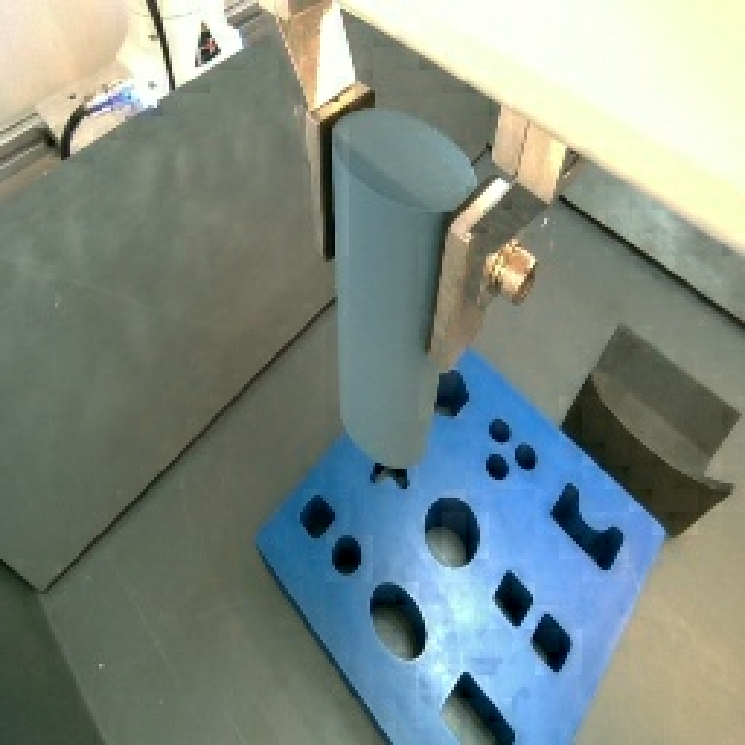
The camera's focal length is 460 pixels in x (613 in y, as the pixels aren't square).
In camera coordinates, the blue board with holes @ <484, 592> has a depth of 0.336 m.
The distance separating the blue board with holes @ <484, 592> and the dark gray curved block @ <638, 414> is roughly 0.191 m.
